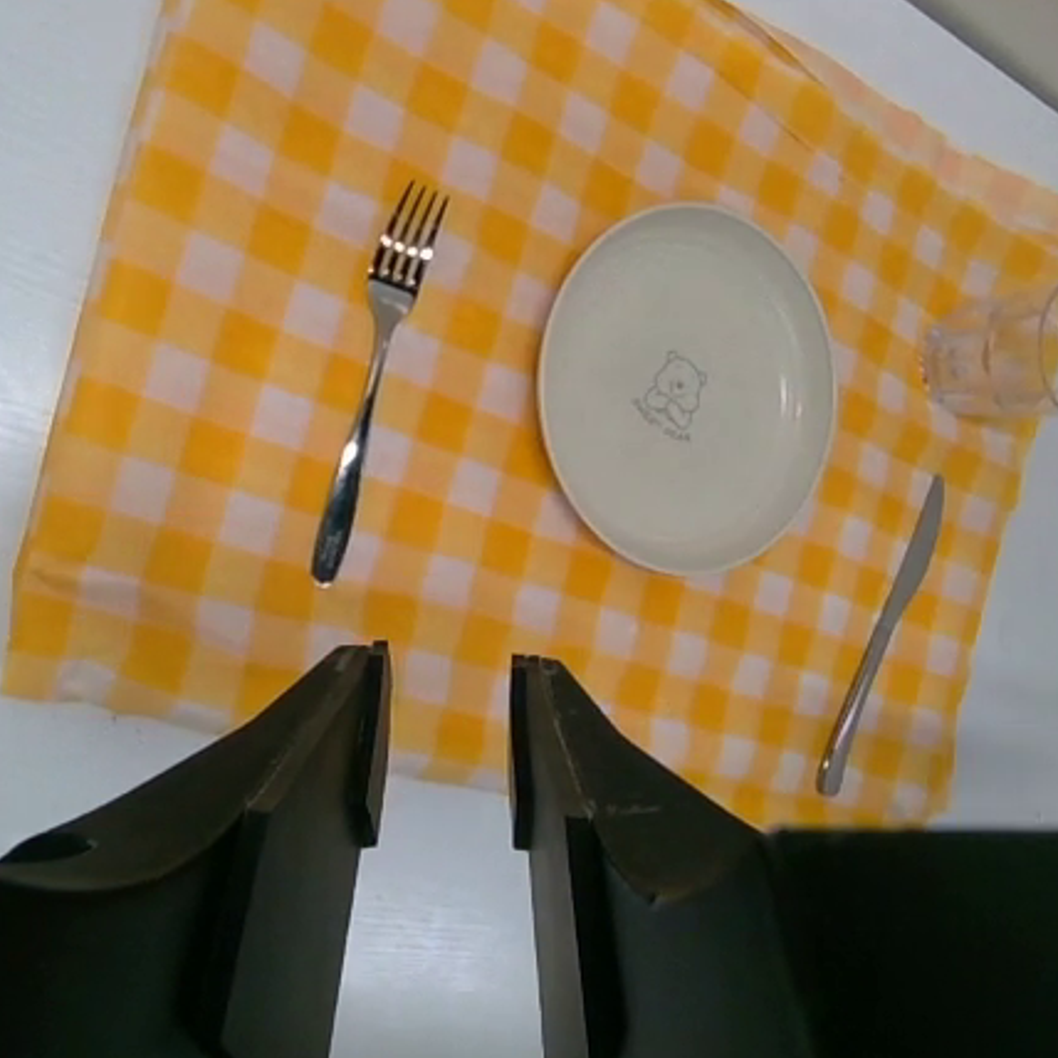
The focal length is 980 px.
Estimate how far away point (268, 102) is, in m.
0.425
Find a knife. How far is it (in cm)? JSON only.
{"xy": [918, 554], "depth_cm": 63.3}
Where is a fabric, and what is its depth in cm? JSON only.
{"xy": [572, 97], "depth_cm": 49.4}
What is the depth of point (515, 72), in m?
0.479
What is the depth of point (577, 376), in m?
0.508
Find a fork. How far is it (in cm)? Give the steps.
Location: (401, 253)
Endpoints: (312, 564), (422, 186)
Size in pixels = √((422 - 312)² + (564 - 186)²) = 394 px
Actual size ≈ 18.8 cm
Distance from the camera = focal length · actual size / size in pixels = 980 · 18.8 / 394 = 46.8 cm
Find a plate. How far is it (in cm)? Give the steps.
Location: (688, 389)
Endpoints: (688, 203), (688, 574)
Size in pixels = 574 - 203 = 371 px
Actual size ≈ 19.9 cm
Distance from the camera = focal length · actual size / size in pixels = 980 · 19.9 / 371 = 52.6 cm
